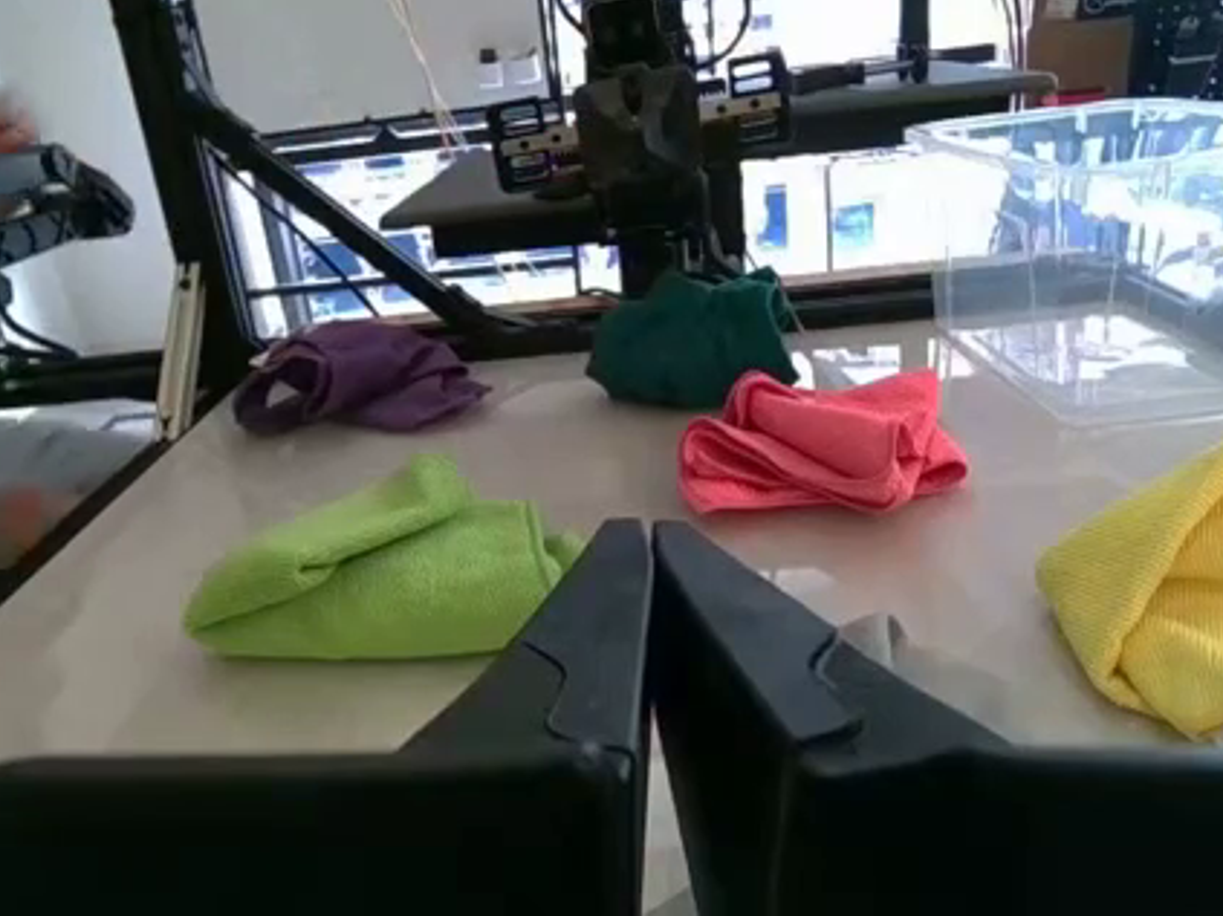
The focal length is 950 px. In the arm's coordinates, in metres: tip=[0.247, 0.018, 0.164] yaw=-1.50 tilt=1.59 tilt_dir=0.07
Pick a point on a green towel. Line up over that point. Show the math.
Green towel: at (412, 570)
Spot straight below the gripper: below the picture
Error right in the picture ≈ -0.092 m
Error up in the picture ≈ 0.249 m
Picture right, in the arm's axes = (cos(yaw), sin(yaw)) = (cos(-1.50), sin(-1.50)) = (0.071, -0.997)
Picture up, in the arm's axes = (-sin(yaw), cos(yaw)) = (0.997, 0.071)
Move = error right × picture right + error up × picture up = -0.092 × (0.071, -0.997) + 0.249 × (0.997, 0.071) = (0.242, 0.109) m
Target = tip + move = (0.247, 0.018) + (0.242, 0.109) = (0.489, 0.127) m
Length of the move = √(0.242² + 0.109²) = 0.265 m
Lined up before the move (within 0.02 m)? 0.265 ≥ 0.02, so no
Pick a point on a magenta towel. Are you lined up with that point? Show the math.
Magenta towel: at (848, 449)
Spot straight below the gripper: below the picture
Error right in the picture ≈ 0.108 m
Error up in the picture ≈ 0.325 m
Picture right, in the arm's axes = (cos(yaw), sin(yaw)) = (cos(-1.50), sin(-1.50)) = (0.071, -0.997)
Picture up, in the arm's axes = (-sin(yaw), cos(yaw)) = (0.997, 0.071)
Move = error right × picture right + error up × picture up = 0.108 × (0.071, -0.997) + 0.325 × (0.997, 0.071) = (0.332, -0.085) m
Target = tip + move = (0.247, 0.018) + (0.332, -0.085) = (0.579, -0.067) m
Length of the move = √(0.332² + (-0.085)²) = 0.343 m
Lined up (within 0.02 m)? 0.343 ≥ 0.02, so no
